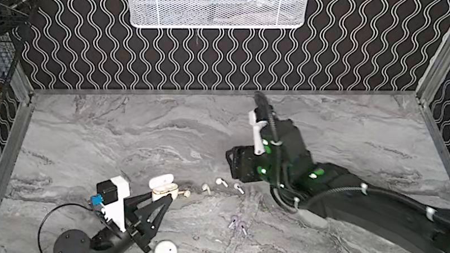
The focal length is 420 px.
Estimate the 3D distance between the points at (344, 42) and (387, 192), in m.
0.670
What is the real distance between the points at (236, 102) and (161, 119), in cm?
22.6
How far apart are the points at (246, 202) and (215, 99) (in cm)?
35.3
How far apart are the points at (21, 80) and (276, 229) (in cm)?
82.3
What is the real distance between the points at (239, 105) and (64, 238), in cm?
68.4
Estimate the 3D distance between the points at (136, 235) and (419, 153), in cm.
79.6
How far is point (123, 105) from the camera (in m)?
1.202
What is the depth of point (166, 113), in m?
1.182
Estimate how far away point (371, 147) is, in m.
1.110
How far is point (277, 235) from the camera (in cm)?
95.9
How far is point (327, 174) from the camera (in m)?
0.666
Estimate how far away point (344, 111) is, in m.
1.190
